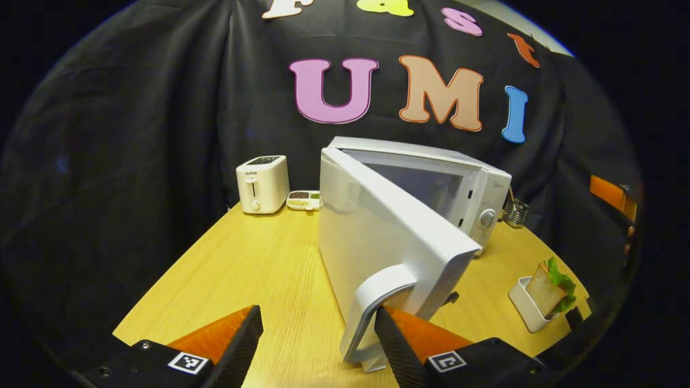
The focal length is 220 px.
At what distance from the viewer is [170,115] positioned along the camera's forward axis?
46.6cm

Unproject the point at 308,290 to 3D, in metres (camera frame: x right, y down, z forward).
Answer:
(-0.060, 0.189, 0.340)

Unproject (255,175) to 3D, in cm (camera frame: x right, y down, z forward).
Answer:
(-24.0, -6.0, 55.3)

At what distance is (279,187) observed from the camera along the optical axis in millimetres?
620

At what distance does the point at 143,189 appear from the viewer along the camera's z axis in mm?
412

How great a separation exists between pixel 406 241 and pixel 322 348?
231 mm

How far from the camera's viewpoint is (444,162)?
395 mm

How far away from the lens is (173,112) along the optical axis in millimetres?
476

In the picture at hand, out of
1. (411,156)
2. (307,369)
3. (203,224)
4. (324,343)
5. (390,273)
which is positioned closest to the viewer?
(390,273)

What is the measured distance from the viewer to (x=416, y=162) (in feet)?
1.303

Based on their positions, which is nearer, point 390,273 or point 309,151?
point 390,273

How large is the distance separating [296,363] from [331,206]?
0.873 ft

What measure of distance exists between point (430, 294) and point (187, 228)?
2.492ft

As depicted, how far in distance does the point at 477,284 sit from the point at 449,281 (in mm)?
375

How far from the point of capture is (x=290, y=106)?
713mm

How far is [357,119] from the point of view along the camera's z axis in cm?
72.2

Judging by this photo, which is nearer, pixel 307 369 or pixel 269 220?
pixel 307 369
